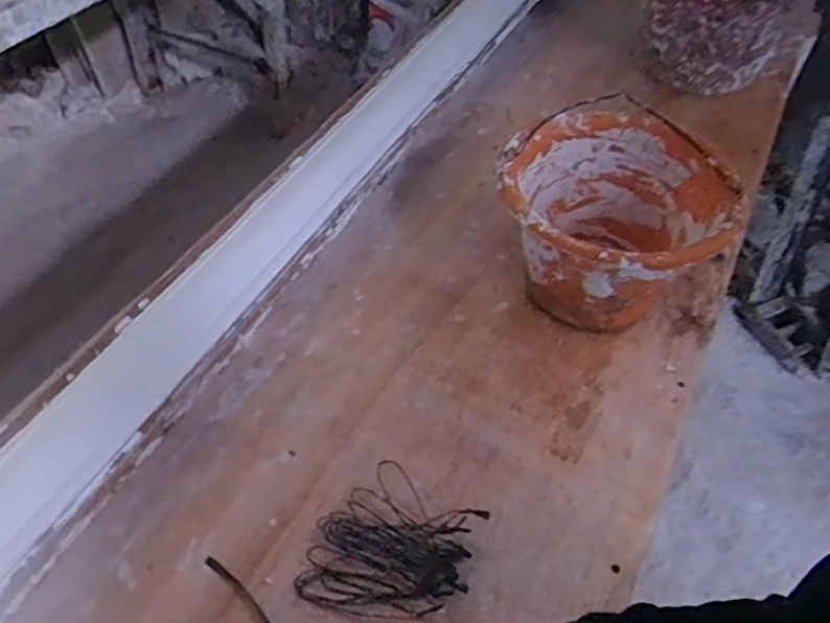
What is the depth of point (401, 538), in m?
0.62
